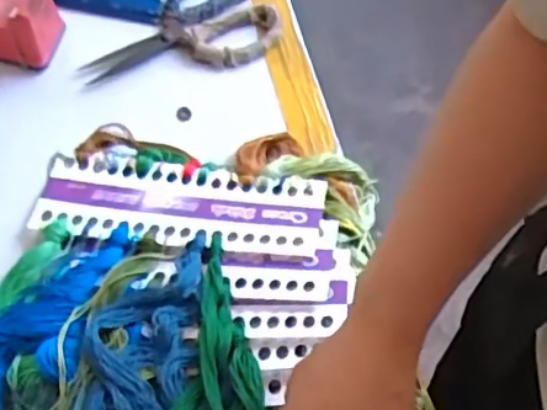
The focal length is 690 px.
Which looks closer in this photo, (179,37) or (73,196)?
(73,196)

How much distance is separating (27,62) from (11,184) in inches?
5.15

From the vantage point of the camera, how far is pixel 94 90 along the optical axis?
65.5 cm

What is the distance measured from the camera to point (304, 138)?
64.7cm

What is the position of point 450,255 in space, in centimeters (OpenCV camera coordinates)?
(9.6, 2.7, 37.5)

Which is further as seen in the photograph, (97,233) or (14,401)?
(97,233)

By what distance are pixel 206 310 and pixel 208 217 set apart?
98 millimetres

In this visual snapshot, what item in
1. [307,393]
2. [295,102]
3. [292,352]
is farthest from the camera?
[295,102]

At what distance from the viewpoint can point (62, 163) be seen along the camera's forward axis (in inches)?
24.43

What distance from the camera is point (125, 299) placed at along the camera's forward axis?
524mm

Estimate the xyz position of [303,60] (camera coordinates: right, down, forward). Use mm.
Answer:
(31, -145, 696)

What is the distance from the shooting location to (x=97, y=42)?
0.716 metres

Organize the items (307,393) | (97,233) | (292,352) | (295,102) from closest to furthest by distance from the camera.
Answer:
(307,393) → (292,352) → (97,233) → (295,102)

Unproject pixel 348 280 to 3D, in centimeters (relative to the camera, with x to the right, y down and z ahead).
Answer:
(5.8, 5.9, 53.8)

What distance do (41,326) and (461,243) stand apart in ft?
1.053

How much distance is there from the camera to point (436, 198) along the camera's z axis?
36.3 cm

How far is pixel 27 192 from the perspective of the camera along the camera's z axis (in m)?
0.605

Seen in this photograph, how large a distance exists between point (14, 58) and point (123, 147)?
0.472 ft

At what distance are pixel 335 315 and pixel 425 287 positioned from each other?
0.482 ft

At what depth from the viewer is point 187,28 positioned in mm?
682

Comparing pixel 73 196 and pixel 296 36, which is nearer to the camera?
pixel 73 196

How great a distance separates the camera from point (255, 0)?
0.707 m

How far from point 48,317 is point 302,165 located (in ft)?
0.808
